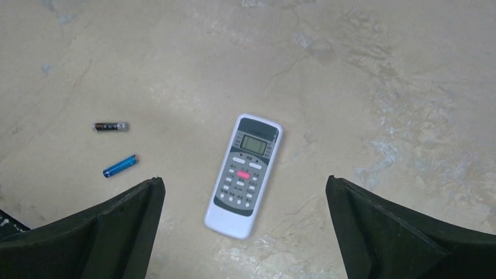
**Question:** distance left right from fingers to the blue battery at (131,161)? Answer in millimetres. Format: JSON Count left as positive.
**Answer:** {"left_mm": 136}

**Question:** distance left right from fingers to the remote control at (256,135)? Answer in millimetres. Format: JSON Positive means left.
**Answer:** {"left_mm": -11}

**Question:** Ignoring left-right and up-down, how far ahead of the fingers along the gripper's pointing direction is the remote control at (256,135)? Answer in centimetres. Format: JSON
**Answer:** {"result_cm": 13.5}

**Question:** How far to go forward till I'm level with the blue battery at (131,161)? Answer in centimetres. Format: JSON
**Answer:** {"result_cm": 12.4}

